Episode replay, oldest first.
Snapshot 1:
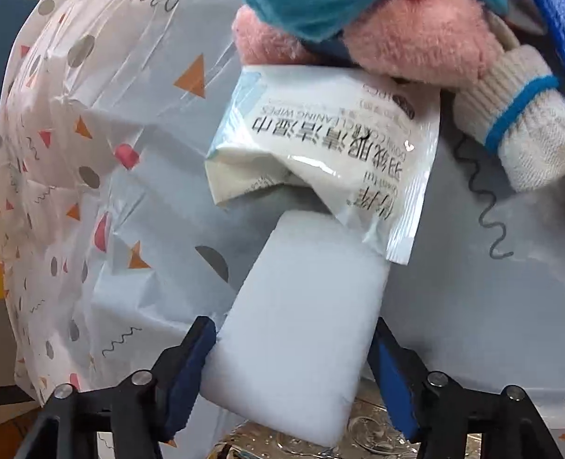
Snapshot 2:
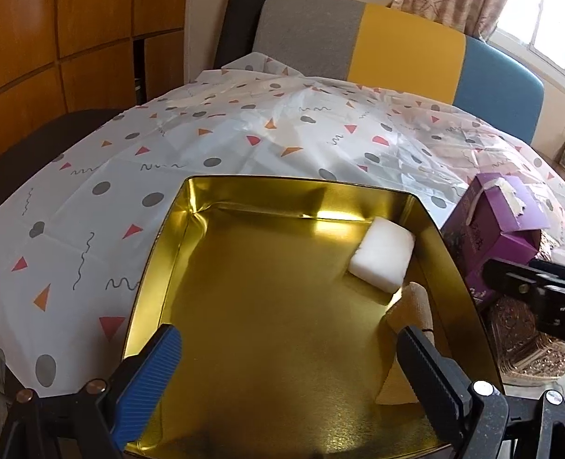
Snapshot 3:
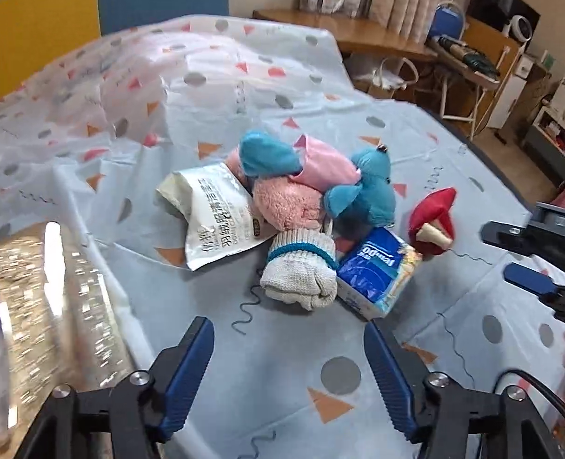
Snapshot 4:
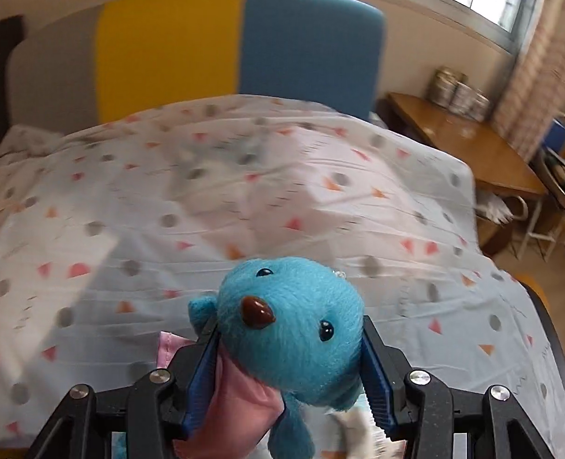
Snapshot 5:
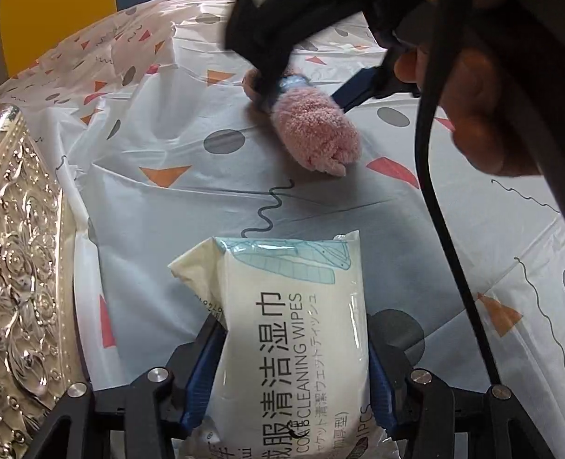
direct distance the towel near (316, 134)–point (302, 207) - 0.04 m
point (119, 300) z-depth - 0.13 m
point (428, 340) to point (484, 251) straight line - 0.08 m
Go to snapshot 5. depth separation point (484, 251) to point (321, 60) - 0.16 m
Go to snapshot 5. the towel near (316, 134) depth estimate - 0.16 m
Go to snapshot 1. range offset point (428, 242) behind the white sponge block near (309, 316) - 0.03 m
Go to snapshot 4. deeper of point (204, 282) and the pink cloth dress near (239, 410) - point (204, 282)
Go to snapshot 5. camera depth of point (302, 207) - 0.17 m
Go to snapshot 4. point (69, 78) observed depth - 0.53 m
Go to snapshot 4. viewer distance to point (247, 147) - 0.55 m
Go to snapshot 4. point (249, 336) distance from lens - 0.09 m
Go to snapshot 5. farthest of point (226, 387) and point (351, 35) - point (351, 35)
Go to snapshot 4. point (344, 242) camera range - 0.38 m
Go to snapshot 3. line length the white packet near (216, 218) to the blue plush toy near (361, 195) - 0.12 m
